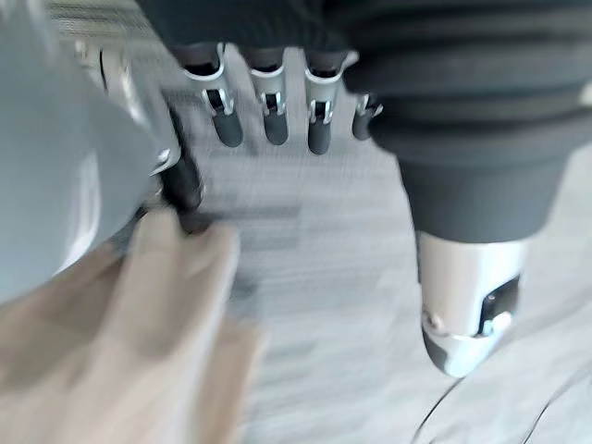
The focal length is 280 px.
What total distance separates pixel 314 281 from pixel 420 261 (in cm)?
60.8

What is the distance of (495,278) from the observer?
9.2 centimetres

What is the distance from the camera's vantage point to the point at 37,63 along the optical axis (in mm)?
146

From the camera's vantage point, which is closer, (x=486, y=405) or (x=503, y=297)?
(x=503, y=297)

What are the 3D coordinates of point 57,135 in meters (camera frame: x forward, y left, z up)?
(0.157, 0.138, 0.053)

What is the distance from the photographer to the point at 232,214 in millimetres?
613

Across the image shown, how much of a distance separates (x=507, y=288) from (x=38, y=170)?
0.732 feet

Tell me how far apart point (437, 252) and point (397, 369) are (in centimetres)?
91.4

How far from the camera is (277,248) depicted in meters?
0.657

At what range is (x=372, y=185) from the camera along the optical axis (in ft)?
2.211

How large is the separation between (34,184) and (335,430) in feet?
3.252

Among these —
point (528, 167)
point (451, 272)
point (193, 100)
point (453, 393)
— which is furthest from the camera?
point (453, 393)

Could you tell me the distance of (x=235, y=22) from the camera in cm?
7.6

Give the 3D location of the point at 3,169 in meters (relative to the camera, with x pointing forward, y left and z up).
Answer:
(0.128, 0.139, 0.028)

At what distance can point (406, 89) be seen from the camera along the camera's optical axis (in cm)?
5.8

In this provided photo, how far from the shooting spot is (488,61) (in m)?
0.050

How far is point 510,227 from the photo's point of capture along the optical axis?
0.243 feet

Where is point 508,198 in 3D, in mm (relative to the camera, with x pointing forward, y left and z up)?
(67, -49, 8)

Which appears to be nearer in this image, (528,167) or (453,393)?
(528,167)

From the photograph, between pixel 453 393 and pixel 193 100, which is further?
pixel 453 393

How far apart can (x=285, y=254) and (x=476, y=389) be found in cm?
81.2

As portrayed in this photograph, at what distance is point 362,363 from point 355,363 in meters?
0.022

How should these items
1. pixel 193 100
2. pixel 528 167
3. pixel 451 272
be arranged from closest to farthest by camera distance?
1. pixel 528 167
2. pixel 451 272
3. pixel 193 100
